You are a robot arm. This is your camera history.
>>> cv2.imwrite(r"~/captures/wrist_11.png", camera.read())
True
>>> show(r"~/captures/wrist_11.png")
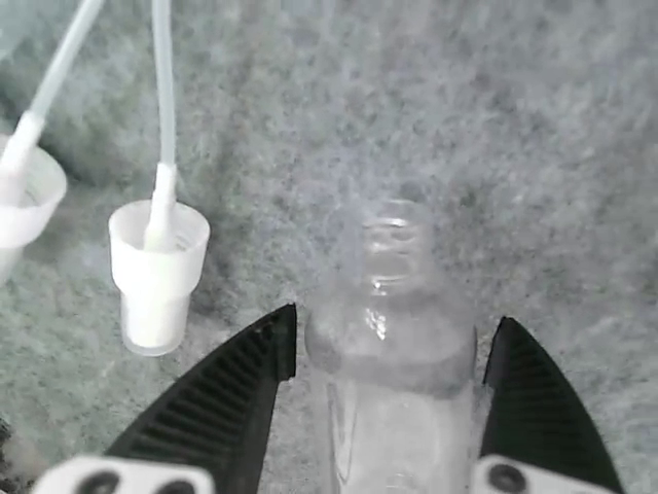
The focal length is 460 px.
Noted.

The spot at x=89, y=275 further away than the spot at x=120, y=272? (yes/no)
yes
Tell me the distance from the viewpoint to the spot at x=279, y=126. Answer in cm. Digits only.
11.7
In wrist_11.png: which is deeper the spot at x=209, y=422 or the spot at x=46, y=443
spot at x=46, y=443
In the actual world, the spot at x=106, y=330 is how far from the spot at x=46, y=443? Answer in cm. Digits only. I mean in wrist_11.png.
7.2
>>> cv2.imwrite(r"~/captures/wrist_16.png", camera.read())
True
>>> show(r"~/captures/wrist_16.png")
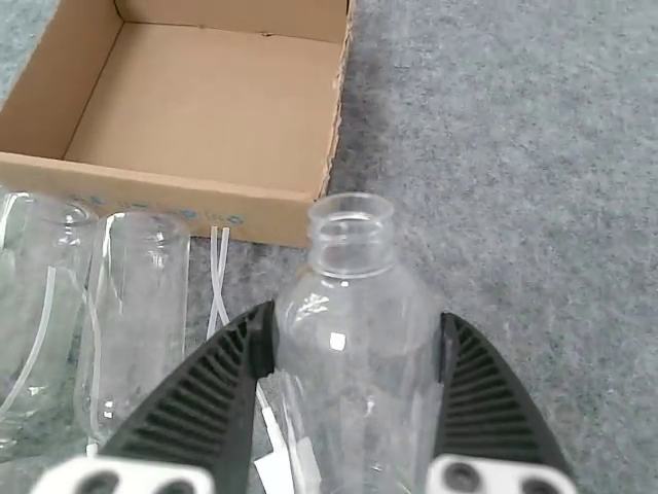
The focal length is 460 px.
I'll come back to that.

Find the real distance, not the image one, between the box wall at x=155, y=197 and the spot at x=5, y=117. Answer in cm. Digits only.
8.0
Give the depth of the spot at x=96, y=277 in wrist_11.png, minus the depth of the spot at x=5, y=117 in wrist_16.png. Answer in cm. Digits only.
-7.3
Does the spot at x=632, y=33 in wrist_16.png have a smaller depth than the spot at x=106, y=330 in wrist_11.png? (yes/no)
no
